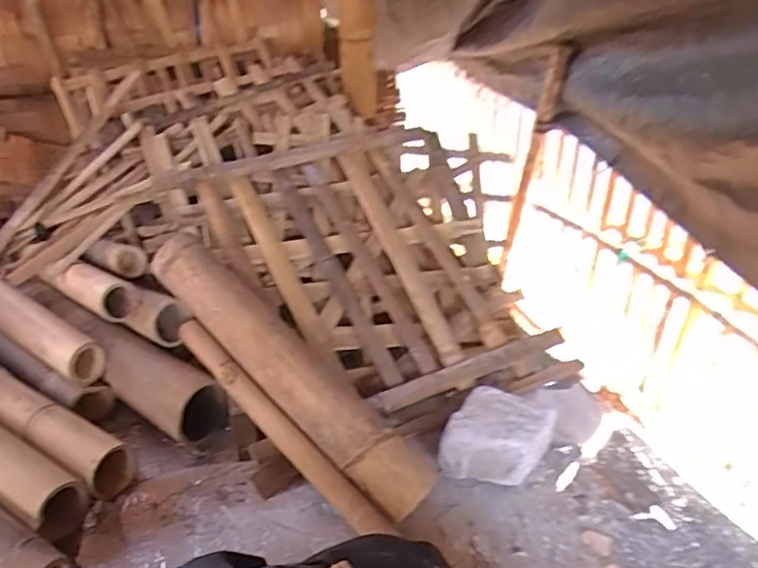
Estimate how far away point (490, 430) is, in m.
0.802
